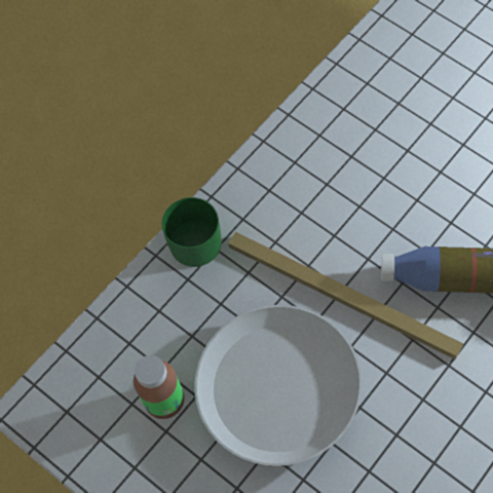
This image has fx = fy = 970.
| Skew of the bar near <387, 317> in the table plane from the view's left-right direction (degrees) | 30 |
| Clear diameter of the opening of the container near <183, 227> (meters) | 0.061 |
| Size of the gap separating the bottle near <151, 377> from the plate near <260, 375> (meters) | 0.014 |
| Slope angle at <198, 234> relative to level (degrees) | 0 |
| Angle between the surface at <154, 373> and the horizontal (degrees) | 0 |
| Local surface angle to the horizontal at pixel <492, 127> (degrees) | 0 |
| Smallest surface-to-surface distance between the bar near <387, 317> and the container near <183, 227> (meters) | 0.009 |
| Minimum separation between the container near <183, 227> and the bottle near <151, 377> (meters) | 0.136 |
